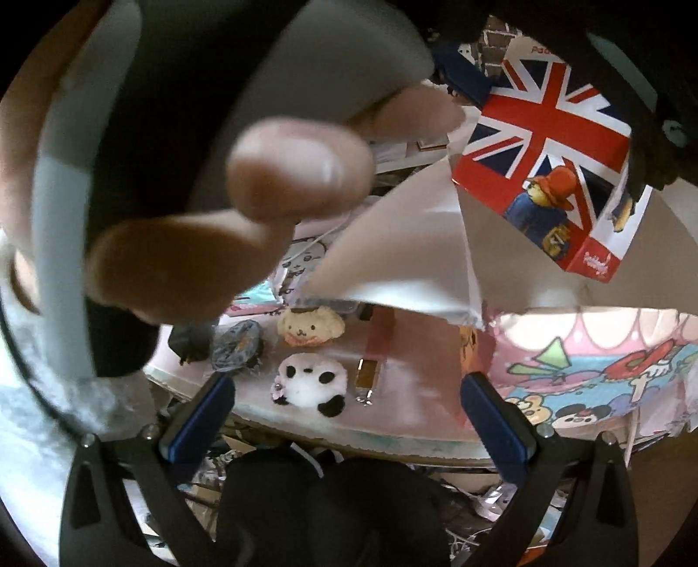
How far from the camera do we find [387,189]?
0.405 meters

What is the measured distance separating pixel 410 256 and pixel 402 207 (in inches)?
1.92

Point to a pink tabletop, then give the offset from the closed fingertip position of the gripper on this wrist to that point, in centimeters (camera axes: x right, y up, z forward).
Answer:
(415,392), offset (5.1, -4.0, 6.8)

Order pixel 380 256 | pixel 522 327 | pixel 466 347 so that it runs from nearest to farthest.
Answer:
pixel 522 327
pixel 380 256
pixel 466 347

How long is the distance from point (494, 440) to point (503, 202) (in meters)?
0.094

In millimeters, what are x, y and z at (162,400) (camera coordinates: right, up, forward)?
(-783, -440, 865)

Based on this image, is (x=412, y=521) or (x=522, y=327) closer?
(x=522, y=327)

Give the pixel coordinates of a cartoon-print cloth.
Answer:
[601,371]

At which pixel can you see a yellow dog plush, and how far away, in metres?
(309, 327), 0.240 metres

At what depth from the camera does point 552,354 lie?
6.8 cm

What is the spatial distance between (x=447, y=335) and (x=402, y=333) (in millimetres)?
42

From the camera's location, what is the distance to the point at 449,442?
0.532ft

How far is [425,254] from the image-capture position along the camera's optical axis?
0.312 feet

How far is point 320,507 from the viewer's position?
0.238 m

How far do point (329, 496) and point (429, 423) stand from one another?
0.576ft

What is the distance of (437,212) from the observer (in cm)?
11.4

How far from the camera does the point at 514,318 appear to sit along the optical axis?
0.074 metres

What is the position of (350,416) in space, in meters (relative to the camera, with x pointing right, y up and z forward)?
(0.001, -0.096, 0.197)

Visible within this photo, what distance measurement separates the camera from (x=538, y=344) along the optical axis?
2.74 inches

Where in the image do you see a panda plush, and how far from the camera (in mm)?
(312, 384), 194 mm

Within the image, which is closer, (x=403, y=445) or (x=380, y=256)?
(x=380, y=256)
